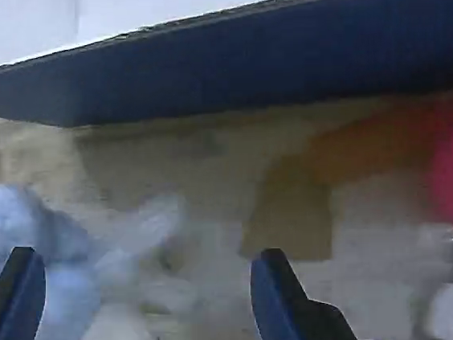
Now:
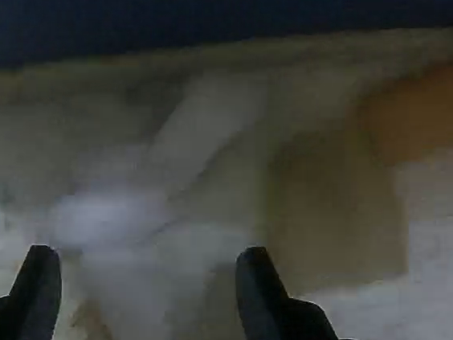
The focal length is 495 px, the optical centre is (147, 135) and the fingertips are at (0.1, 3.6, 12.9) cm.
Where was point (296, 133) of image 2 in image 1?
[274, 163]
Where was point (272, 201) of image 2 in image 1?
[257, 207]
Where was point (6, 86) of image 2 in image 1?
[111, 130]
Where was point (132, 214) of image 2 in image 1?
[180, 212]
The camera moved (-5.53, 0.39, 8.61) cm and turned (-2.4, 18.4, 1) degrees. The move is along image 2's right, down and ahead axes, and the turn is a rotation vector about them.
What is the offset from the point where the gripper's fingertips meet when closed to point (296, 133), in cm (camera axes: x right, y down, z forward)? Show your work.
In image 1: (274, 163)
Lens distortion: small
With the camera's turn undone = (274, 163) rotated by (2.4, -18.4, -1) degrees = (112, 141)
Parallax in x = 112 - 296 = -184 px
Pixels from centre = 112 - 147 = -35 px
Depth = (focal length * move right - pixels from centre * move ahead) / parallax = (495 * (-5.53) - (-35) * 8.61) / (-184) = (-2737.35 - (-301.35)) / (-184) = -2436 / (-184) = 13.2 cm
Right of the camera = (x - centre x) * depth / focal length = (296 - 147) * 13.2 / 495 = 4.0 cm
Down from the camera = (y - centre y) * depth / focal length = (133 - 135) * 13.2 / 495 = -0.1 cm
From the fingertips = (right, down, depth) - fingertips = (4.0, -0.1, 13.2) - (0.1, 3.6, 12.9) = (3.9, -3.7, 0.3) cm
Between the fingers? no
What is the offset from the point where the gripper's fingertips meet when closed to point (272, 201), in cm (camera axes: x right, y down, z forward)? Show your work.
In image 1: (257, 207)
Lens distortion: small
With the camera's turn undone = (257, 207) rotated by (2.4, -18.4, -1) degrees = (97, 184)
Parallax in x = 97 - 272 = -175 px
Pixels from centre = 97 - 147 = -50 px
Depth = (focal length * move right - pixels from centre * move ahead) / parallax = (495 * (-5.53) - (-50) * 8.61) / (-175) = (-2737.35 - (-430.5)) / (-175) = -2306.85 / (-175) = 13.2 cm
Right of the camera = (x - centre x) * depth / focal length = (272 - 147) * 13.2 / 495 = 3.3 cm
Down from the camera = (y - centre y) * depth / focal length = (201 - 135) * 13.2 / 495 = 1.8 cm
From the fingertips = (right, down, depth) - fingertips = (3.3, 1.8, 13.2) - (0.1, 3.6, 12.9) = (3.2, -1.8, 0.3) cm
Between the fingers? maybe
